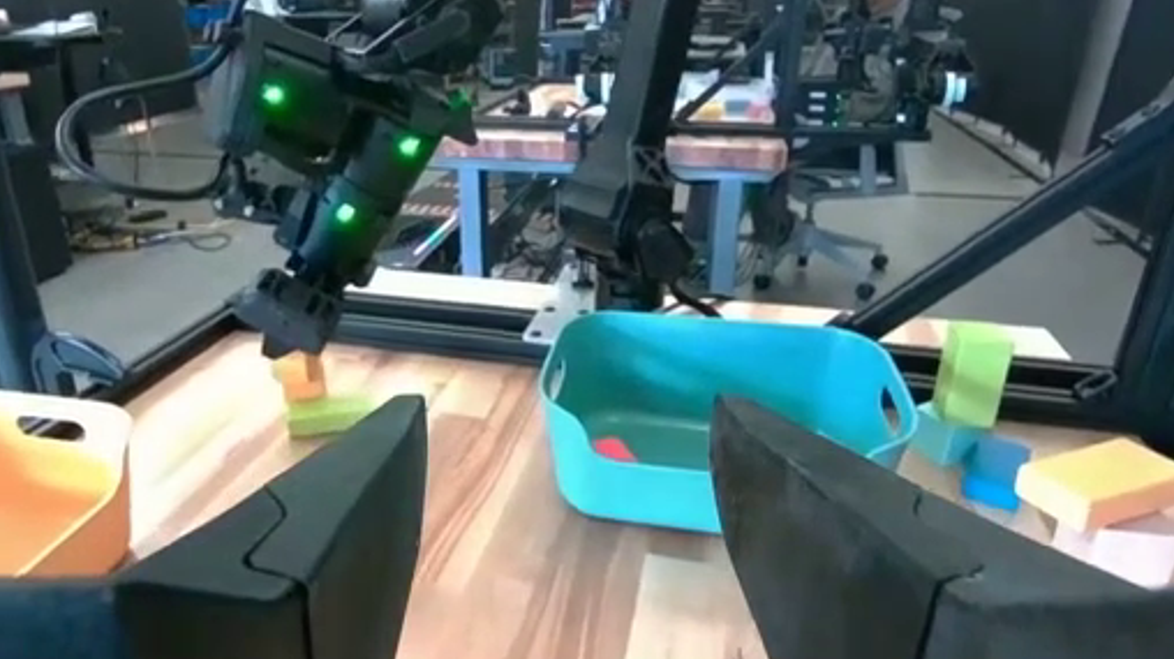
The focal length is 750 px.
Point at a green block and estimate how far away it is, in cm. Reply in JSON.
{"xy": [978, 343], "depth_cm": 46.1}
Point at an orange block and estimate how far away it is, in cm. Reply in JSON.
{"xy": [1101, 484], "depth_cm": 29.7}
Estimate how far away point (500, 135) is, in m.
1.662
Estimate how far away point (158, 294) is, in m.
2.962
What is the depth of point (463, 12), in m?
0.422
